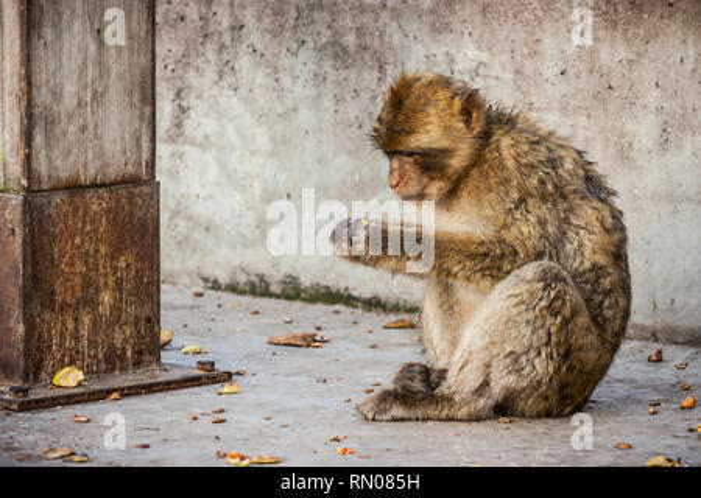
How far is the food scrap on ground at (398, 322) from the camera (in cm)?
765.2
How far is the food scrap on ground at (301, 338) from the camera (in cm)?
711.3
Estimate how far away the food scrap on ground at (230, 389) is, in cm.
588.7
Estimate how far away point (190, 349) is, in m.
6.820
